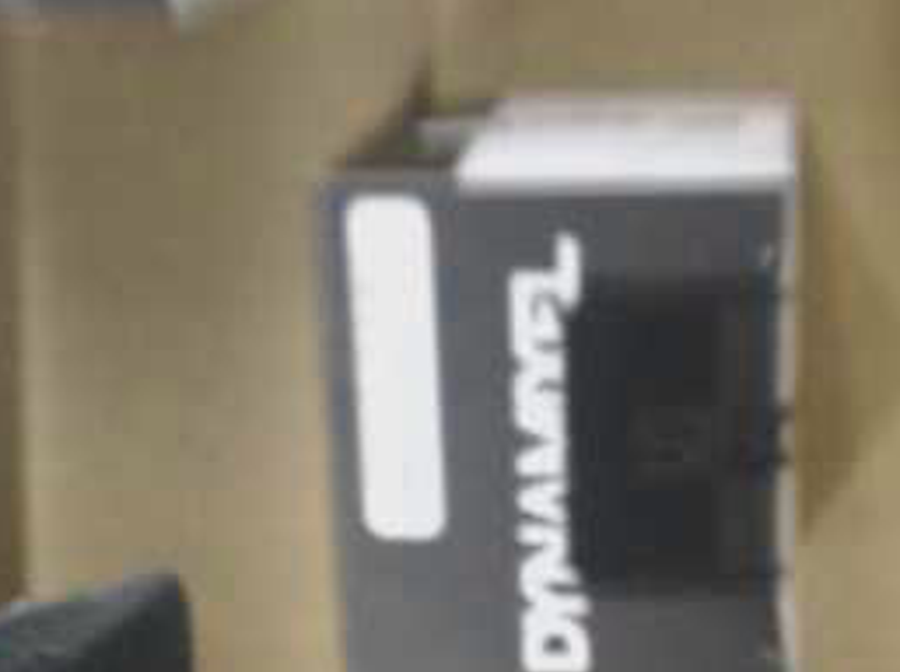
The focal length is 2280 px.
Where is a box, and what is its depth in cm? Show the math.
Pixel: (562, 411)
Edges: (328, 399), (790, 405)
Span in pixels = √((790 − 328)² + (405 − 399)²) = 462 px
Real span ≈ 4.8 cm
Depth = focal length × real span / span in pixels = 2280 × 4.8 / 462 = 23.7 cm
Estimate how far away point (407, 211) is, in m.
0.23
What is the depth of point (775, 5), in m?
0.27
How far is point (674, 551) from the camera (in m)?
0.24
